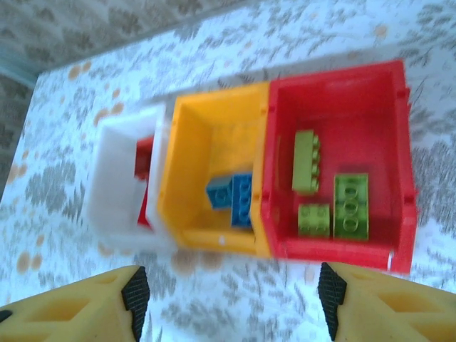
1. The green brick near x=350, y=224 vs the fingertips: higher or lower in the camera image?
Higher
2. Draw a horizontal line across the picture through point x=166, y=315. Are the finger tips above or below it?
Above
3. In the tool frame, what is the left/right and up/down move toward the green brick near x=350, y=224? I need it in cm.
Right 11.7cm and down 8.9cm
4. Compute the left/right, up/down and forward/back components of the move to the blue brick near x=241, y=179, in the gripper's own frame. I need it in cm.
Right 1.4cm, down 7.9cm and forward 22.8cm
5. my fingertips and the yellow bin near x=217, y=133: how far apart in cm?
~31.1cm
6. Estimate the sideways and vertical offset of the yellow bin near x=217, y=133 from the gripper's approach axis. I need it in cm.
Left 1.6cm and down 4.6cm
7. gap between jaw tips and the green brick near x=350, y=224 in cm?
~21.1cm
